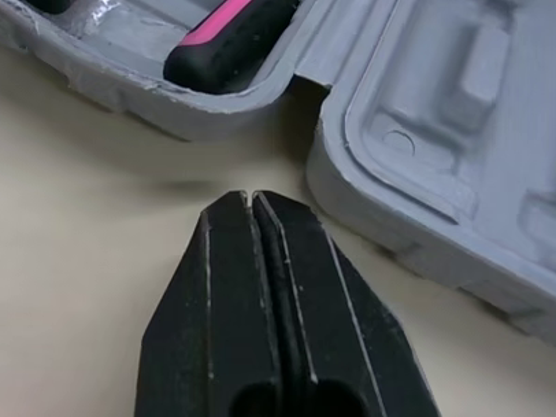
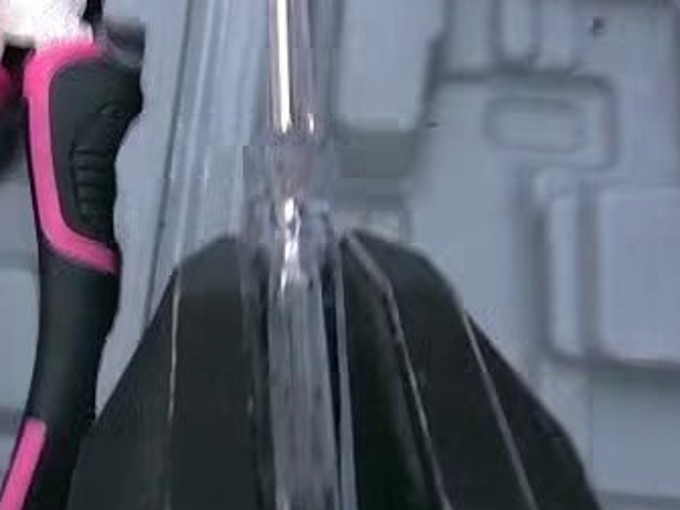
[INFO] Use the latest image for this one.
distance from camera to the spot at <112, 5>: 141 mm
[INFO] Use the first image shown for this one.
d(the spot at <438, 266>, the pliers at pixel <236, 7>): 67 mm
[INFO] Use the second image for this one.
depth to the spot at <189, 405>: 61 mm
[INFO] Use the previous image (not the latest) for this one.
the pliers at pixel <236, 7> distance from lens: 112 mm
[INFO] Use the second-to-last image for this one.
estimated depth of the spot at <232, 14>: 111 mm
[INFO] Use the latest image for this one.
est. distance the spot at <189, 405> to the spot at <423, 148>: 103 mm
